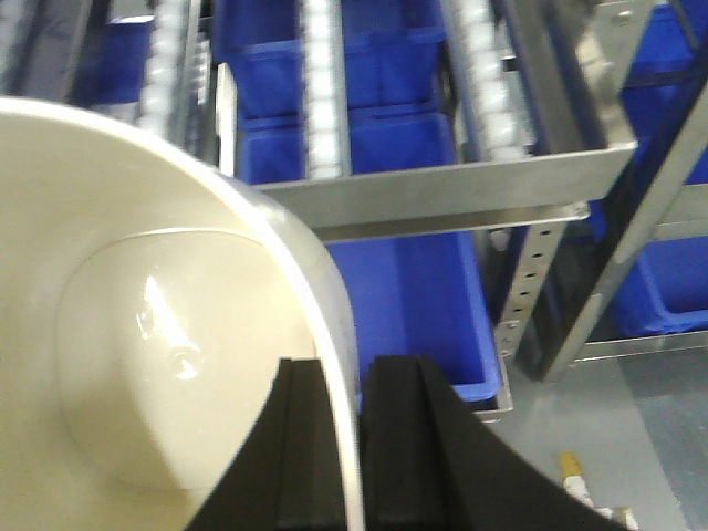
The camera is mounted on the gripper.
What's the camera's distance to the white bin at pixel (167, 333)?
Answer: Approx. 7.2 inches
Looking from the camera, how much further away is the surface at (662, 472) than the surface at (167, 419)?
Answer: Approx. 37.5 inches
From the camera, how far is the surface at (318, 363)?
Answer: Approx. 4.1 inches
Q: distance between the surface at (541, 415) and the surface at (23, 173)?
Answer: Approx. 47.4 inches
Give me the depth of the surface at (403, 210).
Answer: Approx. 20.3 inches
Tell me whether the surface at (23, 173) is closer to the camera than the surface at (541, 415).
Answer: Yes
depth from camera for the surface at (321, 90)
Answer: Approx. 19.3 inches
